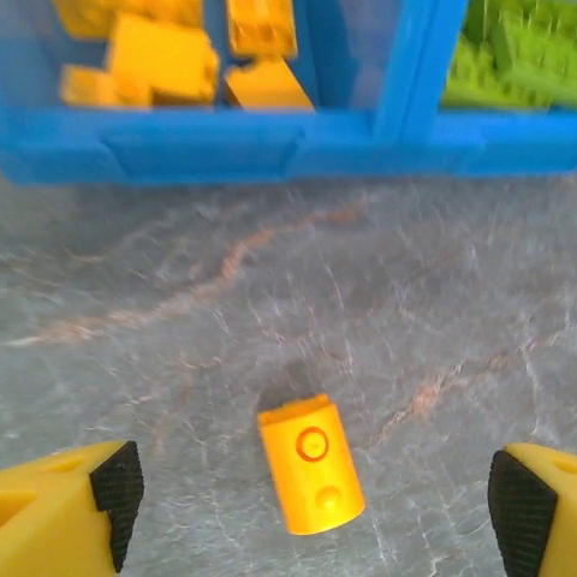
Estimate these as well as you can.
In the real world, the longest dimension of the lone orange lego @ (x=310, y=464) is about 5.0 centimetres.
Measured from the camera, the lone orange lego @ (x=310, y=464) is 18.2 centimetres away.
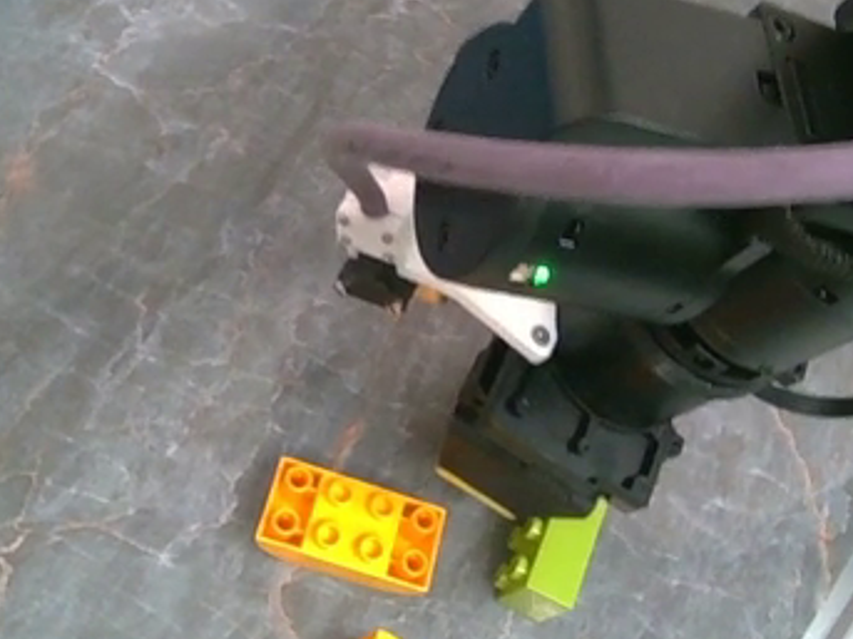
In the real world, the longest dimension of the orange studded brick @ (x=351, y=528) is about 6.4 centimetres.
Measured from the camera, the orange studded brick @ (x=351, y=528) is 34.8 centimetres away.
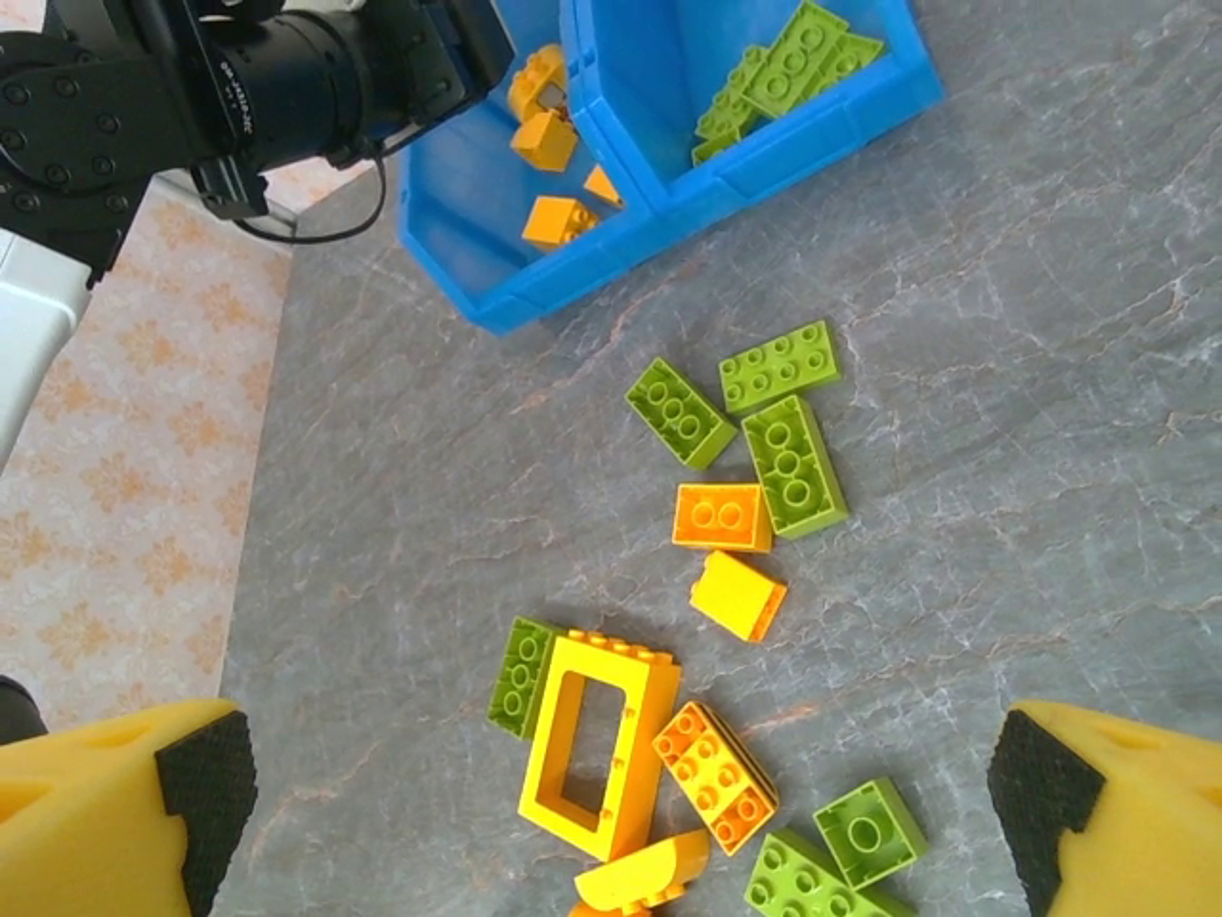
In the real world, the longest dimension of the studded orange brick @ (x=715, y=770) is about 6.1 centimetres.
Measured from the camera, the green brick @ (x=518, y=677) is 43.9 centimetres away.
